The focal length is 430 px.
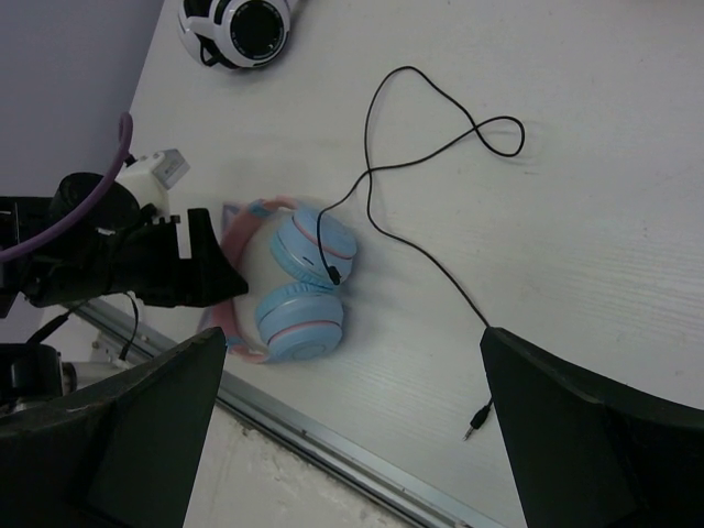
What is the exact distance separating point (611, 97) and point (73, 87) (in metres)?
0.782

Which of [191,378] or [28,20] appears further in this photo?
[28,20]

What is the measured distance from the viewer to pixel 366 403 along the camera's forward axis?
39.6 centimetres

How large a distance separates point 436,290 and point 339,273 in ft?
0.283

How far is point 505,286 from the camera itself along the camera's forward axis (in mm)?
348

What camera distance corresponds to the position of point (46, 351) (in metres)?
0.490

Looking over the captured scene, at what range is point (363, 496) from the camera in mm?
376

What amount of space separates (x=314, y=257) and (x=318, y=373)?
0.128 meters

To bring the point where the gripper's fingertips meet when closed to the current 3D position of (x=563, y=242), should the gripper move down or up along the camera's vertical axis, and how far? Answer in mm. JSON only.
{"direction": "up", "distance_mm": 42}

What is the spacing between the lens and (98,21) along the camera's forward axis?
715 mm

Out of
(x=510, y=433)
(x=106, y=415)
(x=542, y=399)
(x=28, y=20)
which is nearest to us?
(x=106, y=415)

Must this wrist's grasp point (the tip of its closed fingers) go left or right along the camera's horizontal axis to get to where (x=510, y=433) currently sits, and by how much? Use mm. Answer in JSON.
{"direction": "right", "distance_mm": 46}

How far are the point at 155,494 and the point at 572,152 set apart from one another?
35.3 cm

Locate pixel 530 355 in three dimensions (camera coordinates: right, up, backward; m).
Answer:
(0.045, -0.023, -0.111)

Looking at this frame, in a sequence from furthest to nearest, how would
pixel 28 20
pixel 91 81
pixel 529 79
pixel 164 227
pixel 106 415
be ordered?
pixel 91 81 > pixel 28 20 > pixel 164 227 > pixel 529 79 > pixel 106 415

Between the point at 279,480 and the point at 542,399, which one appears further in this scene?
the point at 279,480

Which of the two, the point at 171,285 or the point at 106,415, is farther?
the point at 171,285

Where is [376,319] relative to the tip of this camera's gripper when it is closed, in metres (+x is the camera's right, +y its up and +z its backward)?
(0.020, -0.026, -0.257)

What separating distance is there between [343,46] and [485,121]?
21.1 cm

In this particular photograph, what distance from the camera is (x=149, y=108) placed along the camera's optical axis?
2.316ft

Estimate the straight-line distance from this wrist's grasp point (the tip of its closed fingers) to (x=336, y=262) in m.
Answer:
0.234

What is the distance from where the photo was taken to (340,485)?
0.390 metres

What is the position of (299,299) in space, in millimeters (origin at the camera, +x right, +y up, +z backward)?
(-50, -28, -372)

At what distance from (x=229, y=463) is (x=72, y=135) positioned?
60.9cm

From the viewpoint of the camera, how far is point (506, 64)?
38.3 centimetres

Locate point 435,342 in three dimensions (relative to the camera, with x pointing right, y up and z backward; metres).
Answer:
(0.066, -0.065, -0.371)

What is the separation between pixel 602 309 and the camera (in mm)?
308
